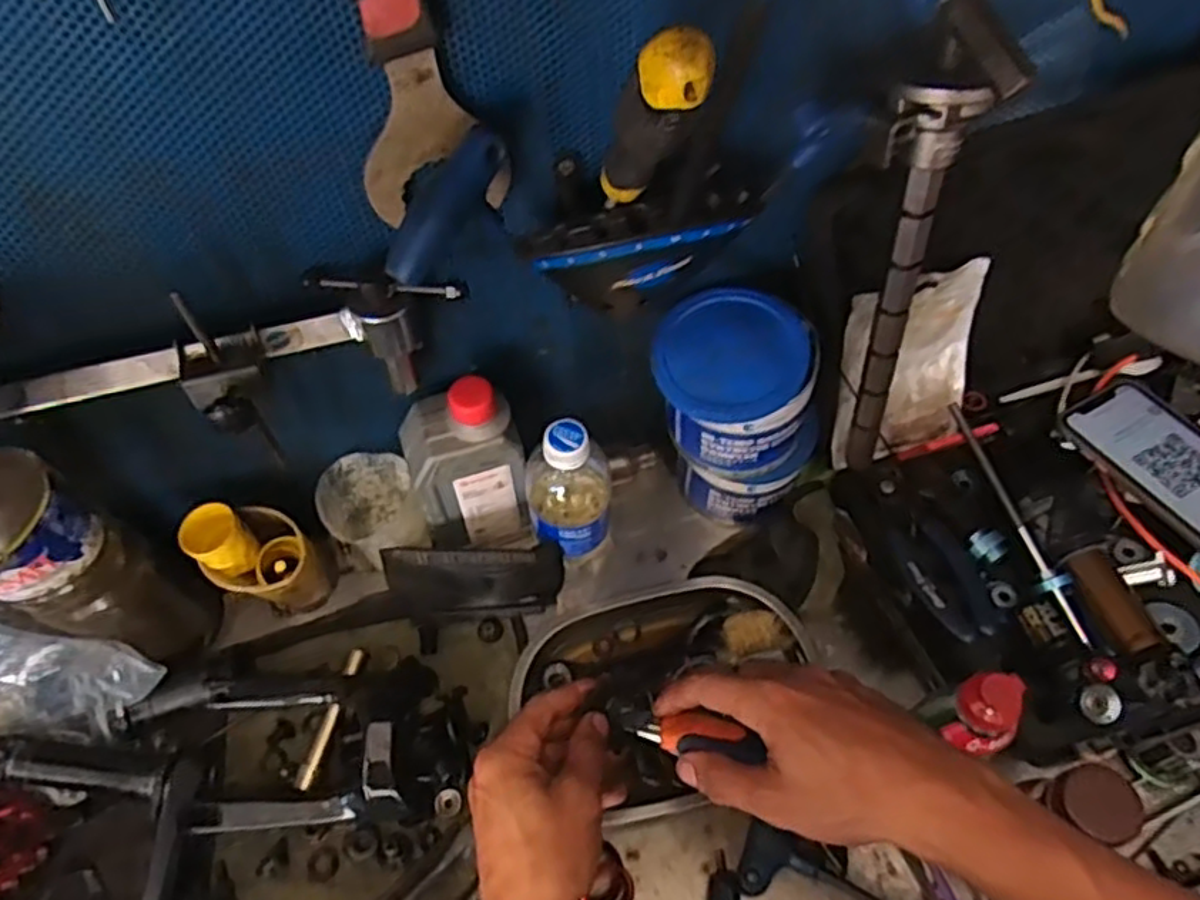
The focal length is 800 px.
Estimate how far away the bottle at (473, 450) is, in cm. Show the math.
Edge pixels: (460, 377), (513, 546)
Physical span ≈ 13.1 cm
Apparent span = √((513 - 460)² + (546 - 377)²) = 177 px
Depth = focal length · physical span / apparent span = 800 · 13.1 / 177 = 59.2 cm
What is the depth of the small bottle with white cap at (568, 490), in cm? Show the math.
Edge pixels: (569, 417), (569, 563)
Physical span ≈ 10.6 cm
Apparent span = 563 - 417 = 146 px
Depth = focal length · physical span / apparent span = 800 · 10.6 / 146 = 58.1 cm
